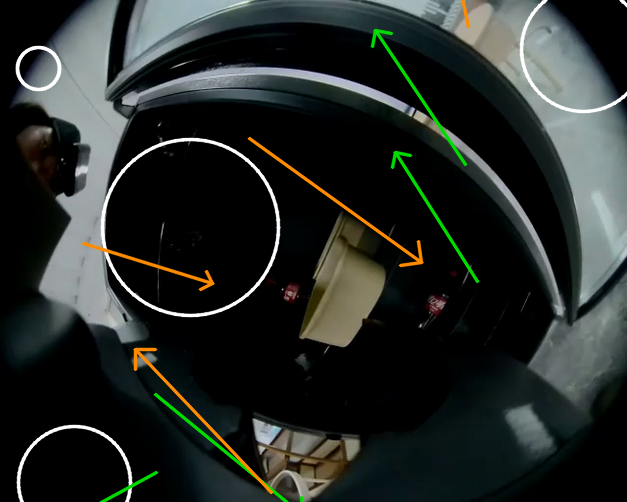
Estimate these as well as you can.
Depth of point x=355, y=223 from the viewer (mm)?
Approx. 294 mm.
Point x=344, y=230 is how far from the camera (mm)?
Approx. 292 mm.
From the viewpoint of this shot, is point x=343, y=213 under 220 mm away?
No.
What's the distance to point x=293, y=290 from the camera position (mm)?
Approx. 365 mm.
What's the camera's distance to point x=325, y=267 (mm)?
Approx. 290 mm.
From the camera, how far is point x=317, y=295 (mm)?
Approx. 245 mm.
